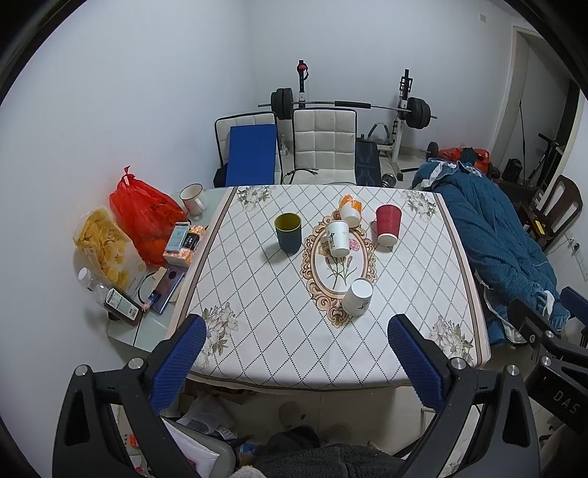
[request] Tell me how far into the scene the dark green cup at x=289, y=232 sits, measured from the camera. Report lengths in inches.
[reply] 23.3
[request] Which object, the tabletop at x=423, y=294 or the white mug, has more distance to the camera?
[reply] white mug
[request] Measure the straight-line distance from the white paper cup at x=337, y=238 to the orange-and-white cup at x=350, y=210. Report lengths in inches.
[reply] 4.6
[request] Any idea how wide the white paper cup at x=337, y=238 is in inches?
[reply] 2.5
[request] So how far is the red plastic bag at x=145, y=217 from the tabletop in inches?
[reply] 34.6
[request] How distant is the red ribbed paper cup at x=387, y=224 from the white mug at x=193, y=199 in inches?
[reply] 26.2
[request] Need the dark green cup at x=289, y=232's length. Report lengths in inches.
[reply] 4.9
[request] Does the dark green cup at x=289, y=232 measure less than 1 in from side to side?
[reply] No.
